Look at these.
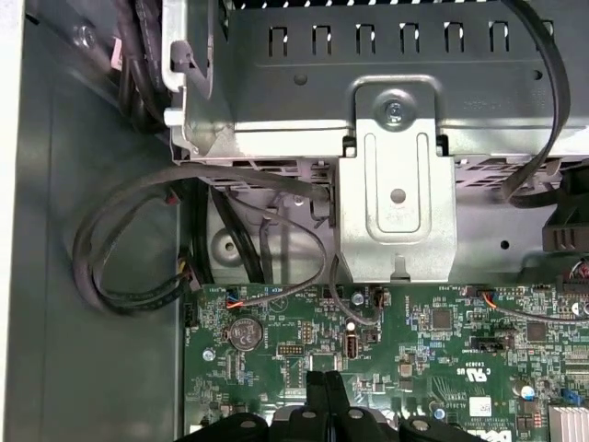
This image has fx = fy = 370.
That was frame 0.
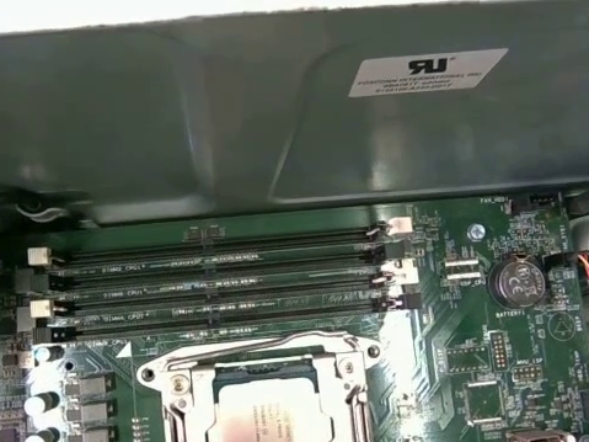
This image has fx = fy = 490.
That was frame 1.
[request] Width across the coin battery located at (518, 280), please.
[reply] 0.024 metres.
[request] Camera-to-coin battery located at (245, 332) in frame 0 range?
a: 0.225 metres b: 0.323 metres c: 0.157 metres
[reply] a
